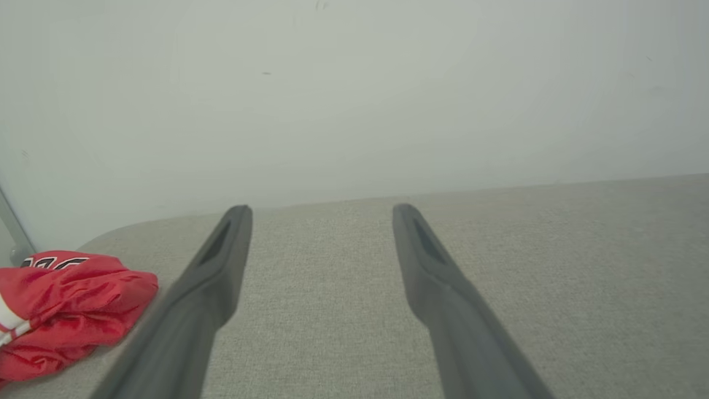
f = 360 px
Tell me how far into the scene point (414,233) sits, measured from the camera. 91 mm.
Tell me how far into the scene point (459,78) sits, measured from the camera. 596 mm.
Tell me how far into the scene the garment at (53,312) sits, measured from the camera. 258 mm.
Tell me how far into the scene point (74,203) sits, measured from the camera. 705 mm.
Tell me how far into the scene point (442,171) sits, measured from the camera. 673 mm.
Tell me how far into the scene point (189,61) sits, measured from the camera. 579 mm.
